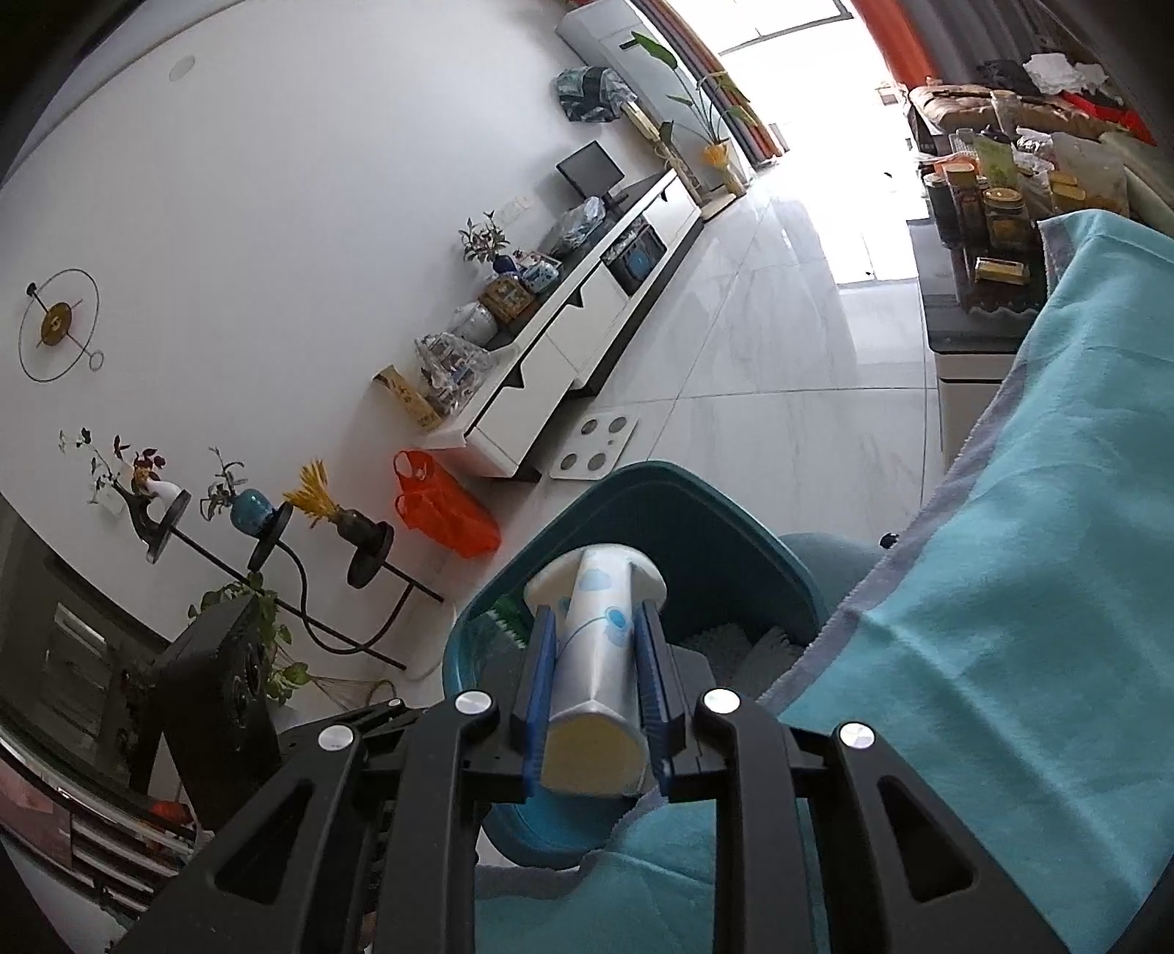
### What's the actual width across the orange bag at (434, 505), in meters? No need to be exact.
about 0.20 meters

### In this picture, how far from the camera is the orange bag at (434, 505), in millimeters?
about 1402 millimeters

